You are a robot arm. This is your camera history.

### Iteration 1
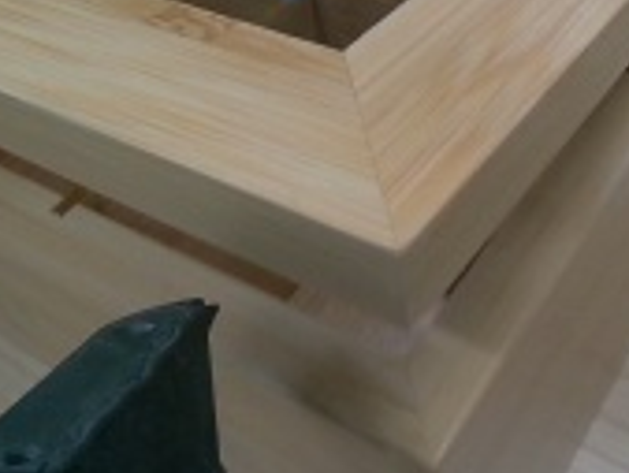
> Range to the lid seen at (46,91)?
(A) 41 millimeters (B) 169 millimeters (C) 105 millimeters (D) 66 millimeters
(C) 105 millimeters
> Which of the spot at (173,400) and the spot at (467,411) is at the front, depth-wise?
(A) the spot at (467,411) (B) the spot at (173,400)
(B) the spot at (173,400)

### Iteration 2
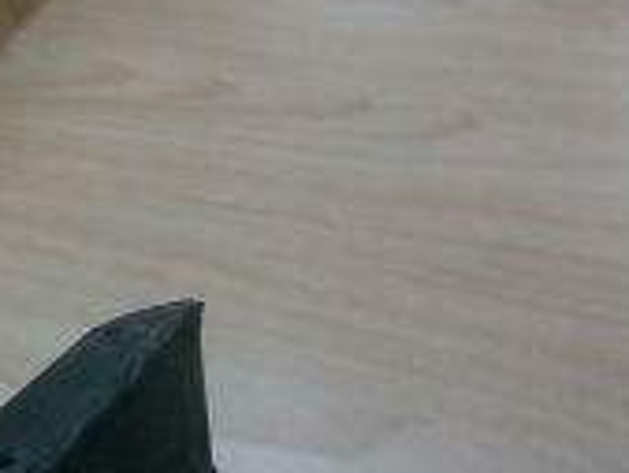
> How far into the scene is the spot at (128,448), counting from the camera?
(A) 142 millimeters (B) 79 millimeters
(B) 79 millimeters
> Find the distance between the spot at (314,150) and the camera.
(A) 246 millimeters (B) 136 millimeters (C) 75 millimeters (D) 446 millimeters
(A) 246 millimeters
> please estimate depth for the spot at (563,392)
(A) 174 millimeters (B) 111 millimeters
(A) 174 millimeters
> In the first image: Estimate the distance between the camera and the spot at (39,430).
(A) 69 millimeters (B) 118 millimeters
(A) 69 millimeters
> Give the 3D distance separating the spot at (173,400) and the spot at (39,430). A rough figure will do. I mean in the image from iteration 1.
15 millimeters
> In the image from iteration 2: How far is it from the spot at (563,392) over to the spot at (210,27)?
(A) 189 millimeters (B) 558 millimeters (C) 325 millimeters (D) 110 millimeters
(A) 189 millimeters
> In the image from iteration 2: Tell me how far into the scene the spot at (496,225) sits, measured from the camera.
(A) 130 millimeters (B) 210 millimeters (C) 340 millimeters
(B) 210 millimeters
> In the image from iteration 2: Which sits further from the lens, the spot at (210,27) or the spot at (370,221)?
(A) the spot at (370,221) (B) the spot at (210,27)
(B) the spot at (210,27)
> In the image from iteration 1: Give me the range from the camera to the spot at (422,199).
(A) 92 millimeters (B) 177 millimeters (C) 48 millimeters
(A) 92 millimeters
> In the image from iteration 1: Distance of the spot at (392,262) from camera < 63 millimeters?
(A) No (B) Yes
(A) No
